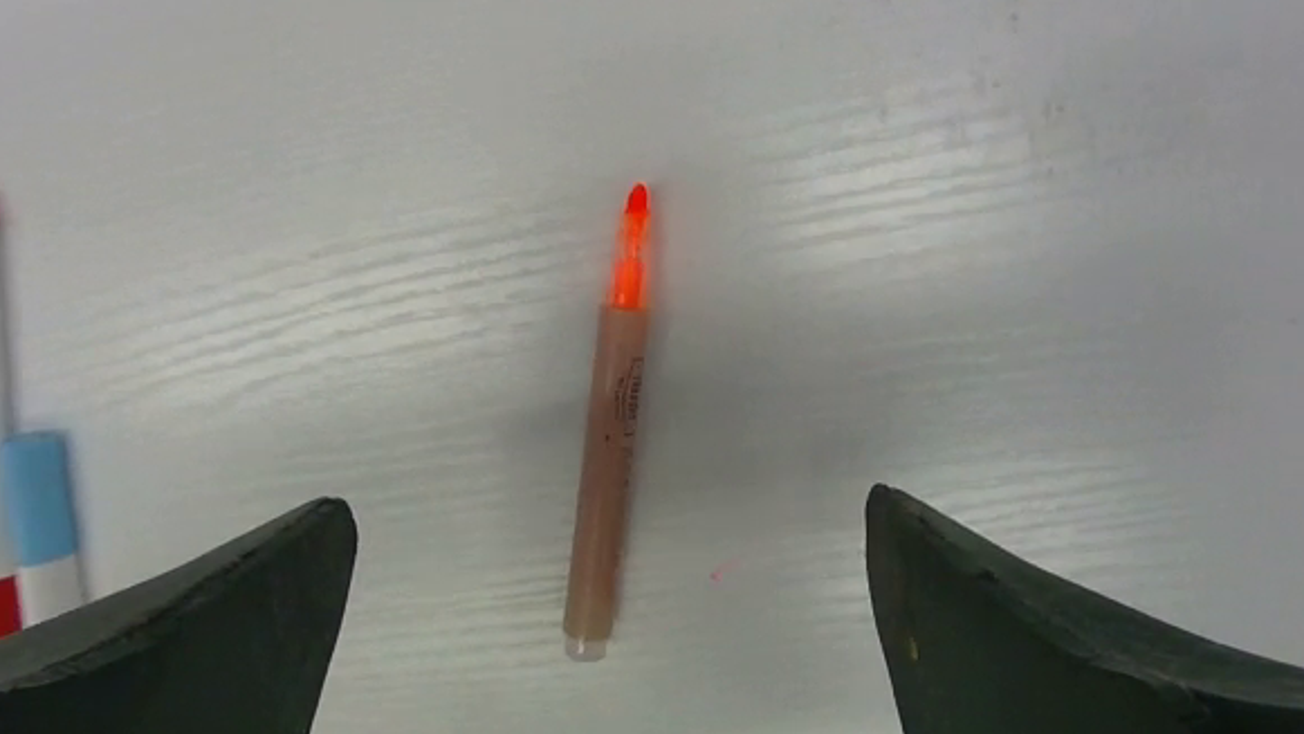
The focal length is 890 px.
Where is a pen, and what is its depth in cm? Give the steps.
Position in the image: (604, 483)
Edge pixels: (585, 657), (639, 185)
Span in pixels = sqrt((639 - 585)**2 + (657 - 185)**2) = 475 px
True span ~ 10.8 cm
Distance = focal length * true span / span in pixels = 890 * 10.8 / 475 = 20.2 cm
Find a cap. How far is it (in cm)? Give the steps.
Position in the image: (32, 459)
Edge pixels: (30, 434), (45, 561)
Span in pixels = sqrt((45 - 30)**2 + (561 - 434)**2) = 128 px
True span ~ 3.1 cm
Distance = focal length * true span / span in pixels = 890 * 3.1 / 128 = 21.6 cm
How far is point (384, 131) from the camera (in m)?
0.192
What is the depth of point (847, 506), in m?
0.198
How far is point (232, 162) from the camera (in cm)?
19.6
